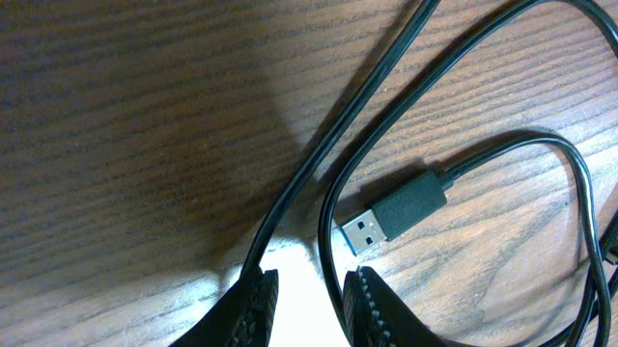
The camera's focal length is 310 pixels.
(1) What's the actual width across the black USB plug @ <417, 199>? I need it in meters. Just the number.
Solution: 0.015
